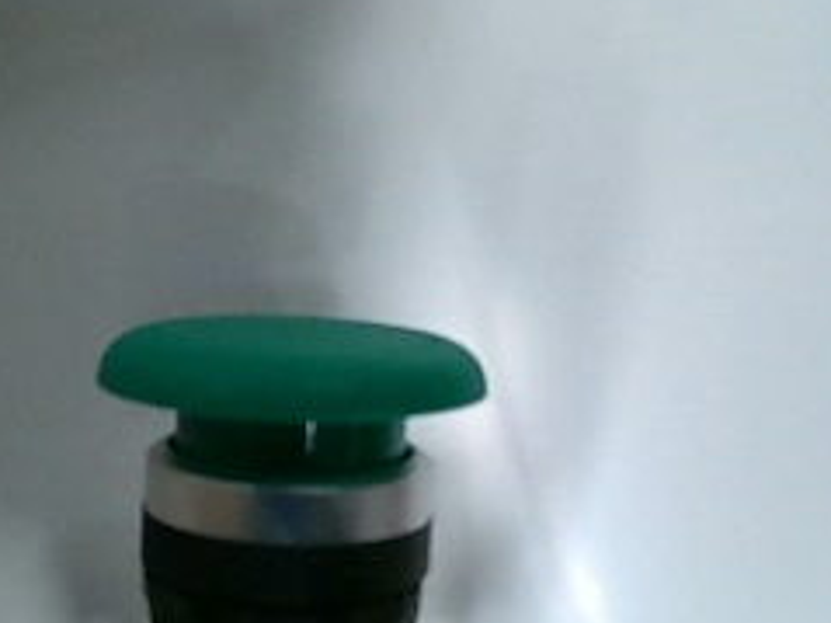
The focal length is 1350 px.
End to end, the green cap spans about 4 cm.
